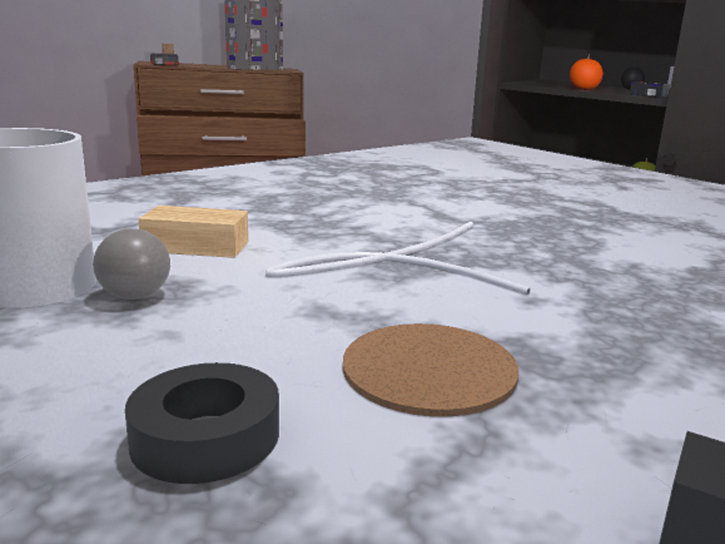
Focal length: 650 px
Query: is the ball at pixel (x=132, y=263) more distant from the lens than the coaster at pixel (x=430, y=370)
(A) Yes
(B) No
Result: A
Query: Say the depth of the spot at pixel (x=490, y=387).
(A) 31.5 cm
(B) 59.1 cm
(C) 16.7 cm
(D) 8.9 cm
Result: A
Query: how far away is the spot at pixel (x=569, y=125) from the camera in this shot
(A) 91.4 cm
(B) 343.5 cm
(C) 177.2 cm
(D) 666.1 cm
Result: C
Query: Please tell me whether the spot at pixel (x=650, y=495) or the spot at pixel (x=39, y=28) is farther from the camera.
(A) the spot at pixel (x=650, y=495)
(B) the spot at pixel (x=39, y=28)
Result: B
Query: For this image, is the camera closer to the spot at pixel (x=99, y=169) or not, when compared with the spot at pixel (x=532, y=177)?
(A) No
(B) Yes
Result: A
